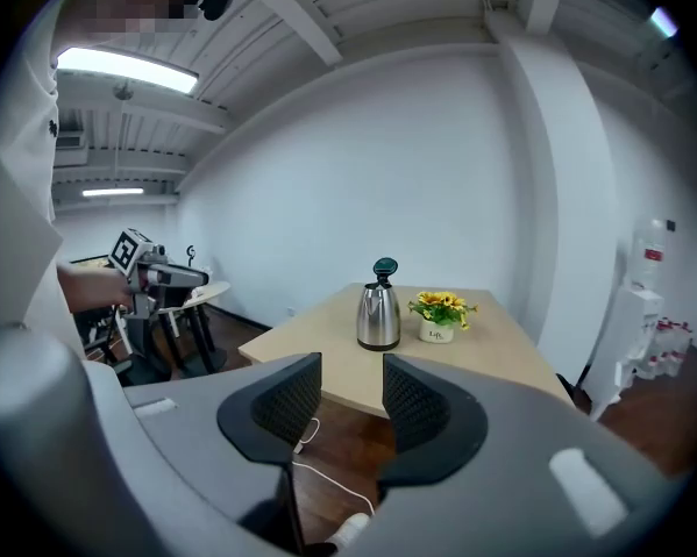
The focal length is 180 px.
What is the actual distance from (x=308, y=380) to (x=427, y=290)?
115.1cm

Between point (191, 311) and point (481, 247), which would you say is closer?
point (481, 247)

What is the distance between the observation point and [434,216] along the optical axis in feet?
3.437

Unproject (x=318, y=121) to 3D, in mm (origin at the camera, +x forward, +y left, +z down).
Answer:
(1216, 270, -1384)

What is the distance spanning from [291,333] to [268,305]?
1567mm

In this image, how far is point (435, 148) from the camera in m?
0.916

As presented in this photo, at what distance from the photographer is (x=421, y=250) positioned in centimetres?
113.9

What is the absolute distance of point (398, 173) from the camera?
3.525ft

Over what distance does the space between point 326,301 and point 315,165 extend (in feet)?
3.812

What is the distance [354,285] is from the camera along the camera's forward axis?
1.353 m

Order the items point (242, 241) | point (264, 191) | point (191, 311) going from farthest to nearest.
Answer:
point (242, 241) → point (264, 191) → point (191, 311)

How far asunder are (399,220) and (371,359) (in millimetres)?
964

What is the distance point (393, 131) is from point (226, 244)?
98.26 inches

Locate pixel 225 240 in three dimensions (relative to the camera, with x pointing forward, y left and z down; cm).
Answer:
(221.8, 179.6, -54.5)

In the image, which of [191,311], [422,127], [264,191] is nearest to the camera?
[422,127]

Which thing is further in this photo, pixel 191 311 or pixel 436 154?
pixel 191 311

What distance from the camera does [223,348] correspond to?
1817mm

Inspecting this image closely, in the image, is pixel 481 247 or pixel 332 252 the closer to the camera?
pixel 481 247

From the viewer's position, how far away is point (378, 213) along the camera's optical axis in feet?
3.976

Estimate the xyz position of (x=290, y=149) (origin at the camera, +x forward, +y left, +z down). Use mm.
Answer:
(1408, 564, -1240)

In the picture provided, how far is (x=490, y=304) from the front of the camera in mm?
783

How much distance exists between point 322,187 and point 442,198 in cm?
93.9

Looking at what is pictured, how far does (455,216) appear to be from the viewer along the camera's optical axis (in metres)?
0.987
